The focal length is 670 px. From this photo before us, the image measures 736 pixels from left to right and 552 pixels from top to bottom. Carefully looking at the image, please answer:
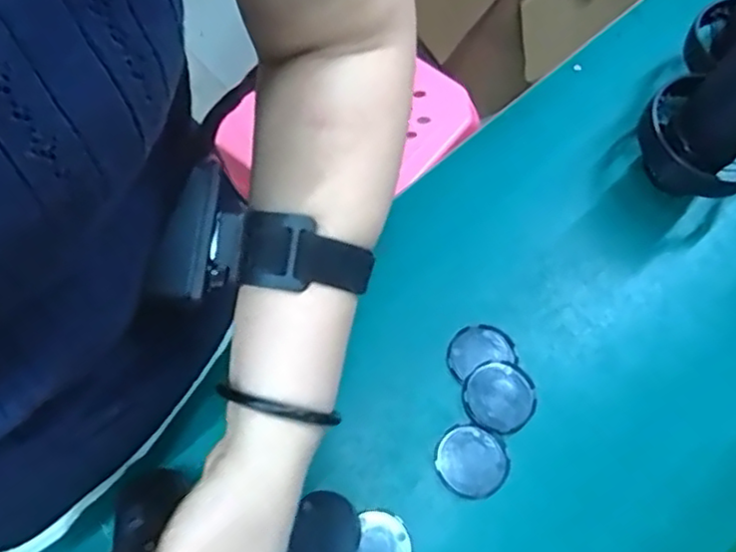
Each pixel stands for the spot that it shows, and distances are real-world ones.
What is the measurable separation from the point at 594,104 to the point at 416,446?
347 mm

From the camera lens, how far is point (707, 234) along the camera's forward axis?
53.8 centimetres

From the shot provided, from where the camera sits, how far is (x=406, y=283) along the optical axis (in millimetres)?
523

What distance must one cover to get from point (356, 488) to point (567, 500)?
0.487 feet

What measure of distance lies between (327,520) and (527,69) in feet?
3.134

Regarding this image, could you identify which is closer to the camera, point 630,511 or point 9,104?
point 9,104

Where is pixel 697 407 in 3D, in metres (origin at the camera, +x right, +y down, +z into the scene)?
(0.244, 0.097, 0.496)

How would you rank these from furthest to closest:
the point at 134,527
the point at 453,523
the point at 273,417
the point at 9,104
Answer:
the point at 453,523 → the point at 134,527 → the point at 273,417 → the point at 9,104

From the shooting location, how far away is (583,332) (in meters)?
0.511

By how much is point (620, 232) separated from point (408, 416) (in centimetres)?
23.5

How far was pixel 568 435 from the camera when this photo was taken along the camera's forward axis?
0.477 m

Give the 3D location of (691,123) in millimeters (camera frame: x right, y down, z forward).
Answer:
(256, -121, 529)

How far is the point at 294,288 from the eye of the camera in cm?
30.3

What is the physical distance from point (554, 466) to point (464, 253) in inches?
6.87

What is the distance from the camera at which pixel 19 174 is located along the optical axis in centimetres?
16.1

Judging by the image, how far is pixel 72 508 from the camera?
378 millimetres

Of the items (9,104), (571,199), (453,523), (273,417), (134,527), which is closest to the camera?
(9,104)

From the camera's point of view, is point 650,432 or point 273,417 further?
point 650,432

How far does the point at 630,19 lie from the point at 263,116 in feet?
1.521

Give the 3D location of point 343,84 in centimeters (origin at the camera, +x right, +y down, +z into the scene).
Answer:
(-1.1, -8.5, 29.6)

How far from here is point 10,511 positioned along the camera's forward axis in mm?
342

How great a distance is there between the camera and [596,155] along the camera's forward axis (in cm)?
58.0

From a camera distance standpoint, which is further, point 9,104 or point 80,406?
point 80,406
